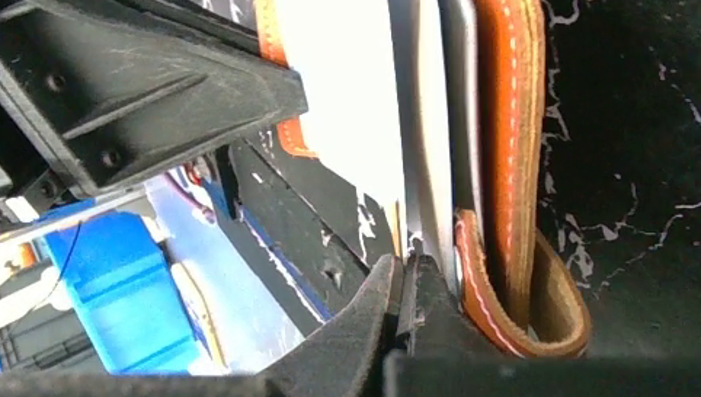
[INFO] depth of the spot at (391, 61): 15.7 centimetres
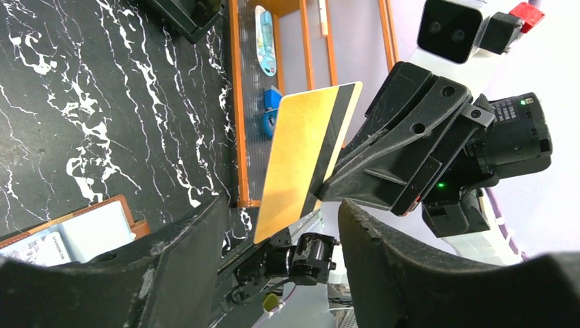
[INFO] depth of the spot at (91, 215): 31.9 centimetres
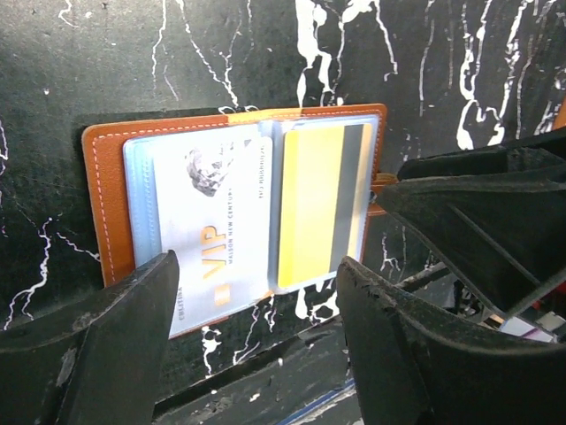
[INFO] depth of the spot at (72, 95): 12.9 centimetres
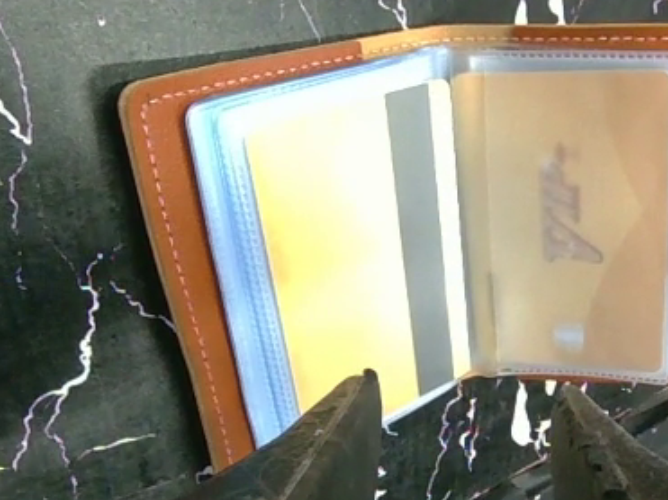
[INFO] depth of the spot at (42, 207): 16.3 centimetres
